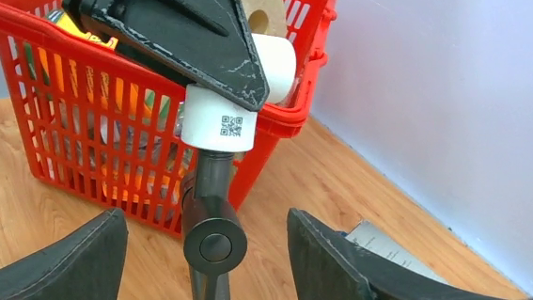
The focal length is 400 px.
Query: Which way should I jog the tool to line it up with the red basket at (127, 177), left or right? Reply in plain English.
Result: In the photo, the red basket is found to the left of the gripper.
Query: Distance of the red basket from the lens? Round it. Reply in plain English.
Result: Seen from the camera, the red basket lies at a depth of 45 cm.
